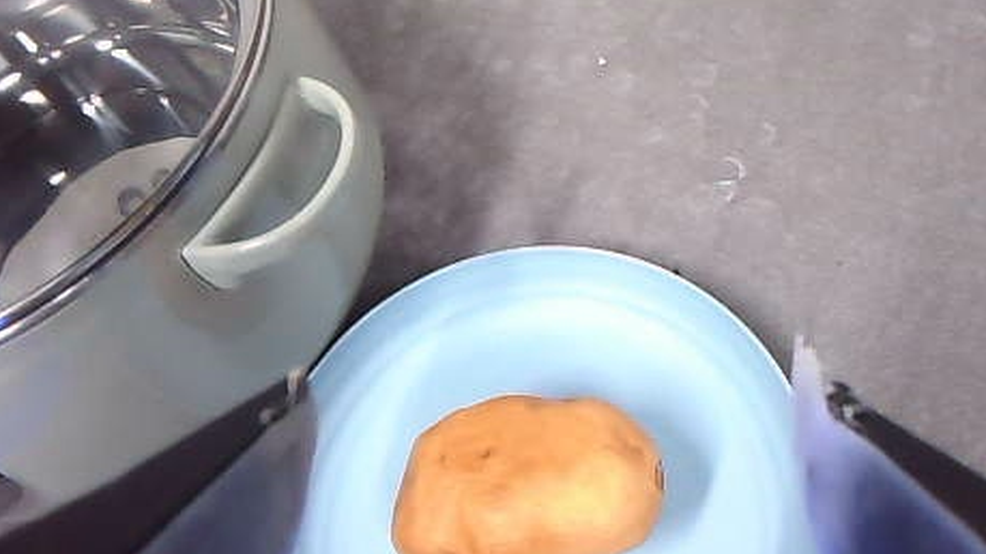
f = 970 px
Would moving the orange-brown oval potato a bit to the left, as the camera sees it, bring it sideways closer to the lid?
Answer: yes
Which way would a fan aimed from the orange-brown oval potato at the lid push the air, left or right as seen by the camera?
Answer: left
